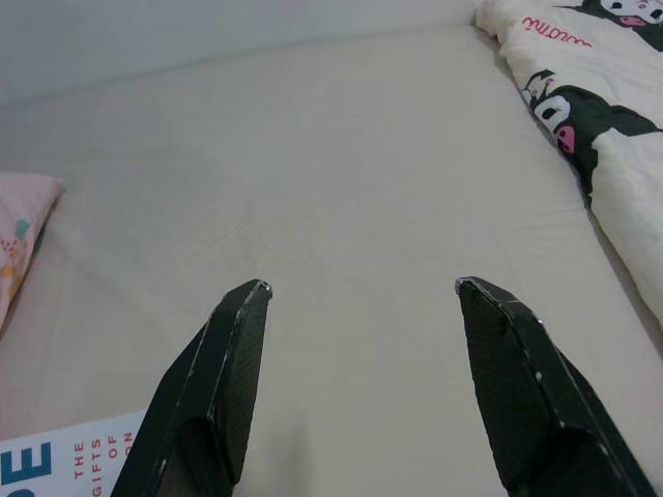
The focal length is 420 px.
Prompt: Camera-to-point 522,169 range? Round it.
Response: 56 centimeters

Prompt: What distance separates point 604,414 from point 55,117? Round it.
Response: 95 centimeters

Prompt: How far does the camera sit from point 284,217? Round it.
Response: 54 centimeters

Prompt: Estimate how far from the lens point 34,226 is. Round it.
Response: 57 centimeters

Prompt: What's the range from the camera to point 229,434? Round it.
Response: 7 centimeters

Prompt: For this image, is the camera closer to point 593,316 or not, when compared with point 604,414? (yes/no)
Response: no

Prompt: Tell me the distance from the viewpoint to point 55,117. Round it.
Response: 78 centimeters

